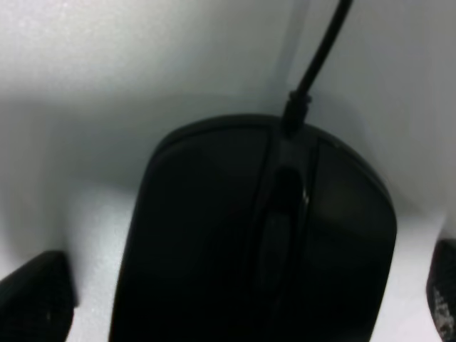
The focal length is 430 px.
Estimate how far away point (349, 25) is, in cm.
9.4
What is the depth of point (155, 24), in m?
0.09
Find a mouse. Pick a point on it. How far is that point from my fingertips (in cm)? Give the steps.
Where the fingertips would meet: pixel (244, 278), depth ≈ 12.4 cm
Mouse: pixel (261, 238), depth ≈ 9.9 cm
Ahead = object depth - fingertip depth = 9.9 - 12.4 = -2.5 cm
Right of the fingertips ≈ 0.3 cm
Down from the fingertips ≈ -1.5 cm
Total distance = sqrt(ahead^2 + right^2 + down^2) = sqrt((-2.5)^2 + 0.3^2 + (-1.5)^2) = 2.9 cm
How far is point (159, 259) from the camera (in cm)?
10.1
